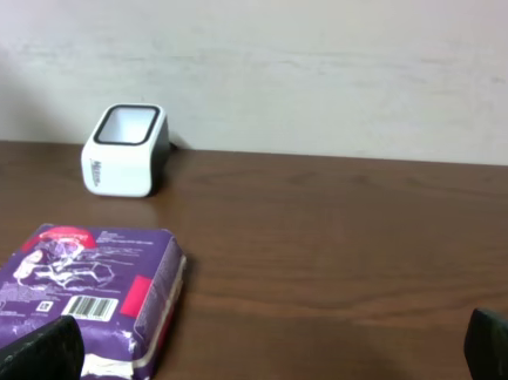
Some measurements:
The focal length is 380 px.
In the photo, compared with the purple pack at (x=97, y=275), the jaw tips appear lower.
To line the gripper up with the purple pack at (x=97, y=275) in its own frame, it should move 12.1 centimeters left and 8.2 centimeters down.
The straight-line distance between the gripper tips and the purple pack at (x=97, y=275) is 21.0 centimeters.
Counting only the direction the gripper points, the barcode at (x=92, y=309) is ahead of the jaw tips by 12.1 centimeters.
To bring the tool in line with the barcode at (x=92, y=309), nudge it left.
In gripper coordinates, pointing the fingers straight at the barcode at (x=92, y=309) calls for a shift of 11.3 centimeters left and 8.7 centimeters down.
